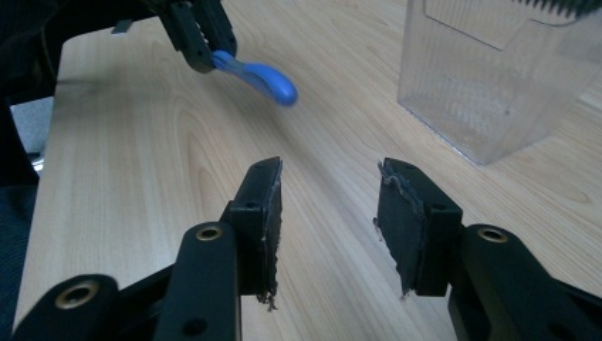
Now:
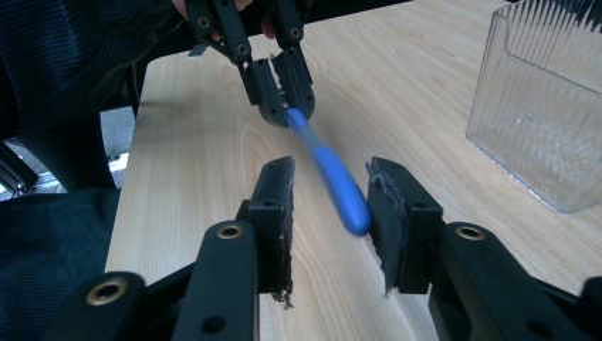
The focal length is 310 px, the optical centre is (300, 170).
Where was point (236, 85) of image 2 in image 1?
[167, 63]
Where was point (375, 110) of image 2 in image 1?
[311, 81]
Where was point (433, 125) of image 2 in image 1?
[367, 93]
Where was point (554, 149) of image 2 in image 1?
[470, 107]
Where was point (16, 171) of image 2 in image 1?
out of view
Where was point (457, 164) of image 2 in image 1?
[390, 128]
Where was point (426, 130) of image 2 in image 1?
[361, 97]
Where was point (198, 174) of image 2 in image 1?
[128, 158]
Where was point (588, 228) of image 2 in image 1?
[501, 176]
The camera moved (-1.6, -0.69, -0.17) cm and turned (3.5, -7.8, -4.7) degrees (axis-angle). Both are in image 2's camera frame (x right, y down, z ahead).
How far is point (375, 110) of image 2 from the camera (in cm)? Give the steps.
Match in image 1: (311, 81)
Lens distortion: small
Without the rotation = (311, 81) rotated by (-3.5, 7.8, 4.7) degrees = (360, 103)
Parallax in x = 360 - 375 = -15 px
Pixels from centre = 360 - 300 = 60 px
Depth = (focal length * move right - pixels from centre * move ahead) / parallax = (310 * (-1.6) - 60 * (-0.17)) / (-15) = (-496 - (-10.2)) / (-15) = -485.8 / (-15) = 32.4 cm
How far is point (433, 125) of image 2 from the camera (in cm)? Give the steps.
Match in image 1: (367, 93)
Lens distortion: small
Without the rotation = (367, 93) rotated by (-3.5, 7.8, 4.7) degrees = (417, 118)
Parallax in x = 417 - 433 = -16 px
Pixels from centre = 417 - 300 = 117 px
Depth = (focal length * move right - pixels from centre * move ahead) / parallax = (310 * (-1.6) - 117 * (-0.17)) / (-16) = (-496 - (-19.89)) / (-16) = -476.11 / (-16) = 29.8 cm
